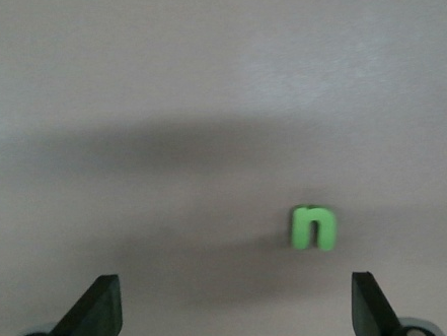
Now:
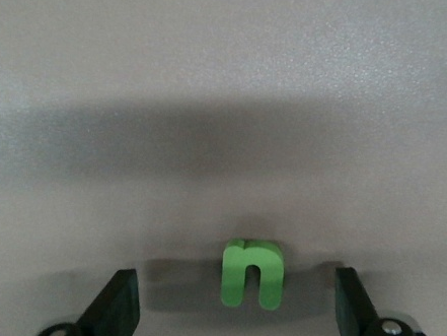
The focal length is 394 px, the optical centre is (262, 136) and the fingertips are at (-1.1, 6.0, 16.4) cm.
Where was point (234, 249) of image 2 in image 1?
[302, 209]
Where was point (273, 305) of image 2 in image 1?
[328, 246]
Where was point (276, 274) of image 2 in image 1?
[330, 226]
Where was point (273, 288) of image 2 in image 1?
[328, 235]
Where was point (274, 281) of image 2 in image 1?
[329, 231]
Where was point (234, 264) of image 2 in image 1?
[301, 219]
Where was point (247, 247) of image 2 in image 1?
[310, 208]
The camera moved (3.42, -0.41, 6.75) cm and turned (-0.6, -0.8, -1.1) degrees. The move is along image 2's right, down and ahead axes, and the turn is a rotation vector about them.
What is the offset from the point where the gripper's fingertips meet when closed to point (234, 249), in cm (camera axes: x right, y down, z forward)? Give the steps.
Same point in image 1: (302, 209)
Lens distortion: small
Corrected for the turn = (302, 209) rotated by (0.6, 0.8, 1.1) degrees = (306, 206)
Disparity in x = 306 - 234 = 72 px
Pixels from centre = 306 - 262 = 44 px
Depth = (focal length * move right - pixels from centre * move ahead) / disparity = (394 * 3.42 - 44 * 6.75) / 72 = (1347.48 - 297) / 72 = 1050.48 / 72 = 14.6 cm
Right of the camera = (x - centre x) * depth / focal length = (234 - 262) * 14.6 / 394 = -1.0 cm
Down from the camera = (y - centre y) * depth / focal length = (249 - 136) * 14.6 / 394 = 4.2 cm
Offset = (right, down, depth) - fingertips = (-1.0, 4.2, 14.6) - (-1.1, 6.0, 16.4) = (0.1, -1.8, -1.8) cm
Between the fingers? no
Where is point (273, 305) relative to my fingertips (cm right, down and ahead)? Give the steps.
Same point in image 1: (328, 246)
Lens distortion: small
Corrected for the turn = (328, 246) rotated by (0.6, 0.8, 1.1) degrees = (331, 243)
Disparity in y = 243 - 305 = -62 px
Pixels from centre = 243 - 136 = 107 px
Depth = (focal length * move down - pixels from centre * move ahead) / disparity = (394 * (-0.41) - 107 * 6.75) / (-62) = (-161.54 - 722.25) / (-62) = -883.79 / (-62) = 14.3 cm
Right of the camera = (x - centre x) * depth / focal length = (273 - 262) * 14.3 / 394 = 0.4 cm
Down from the camera = (y - centre y) * depth / focal length = (305 - 136) * 14.3 / 394 = 6.1 cm
Offset = (right, down, depth) - fingertips = (0.4, 6.1, 14.3) - (-1.1, 6.0, 16.4) = (1.5, 0.1, -2.1) cm
Between the fingers? yes
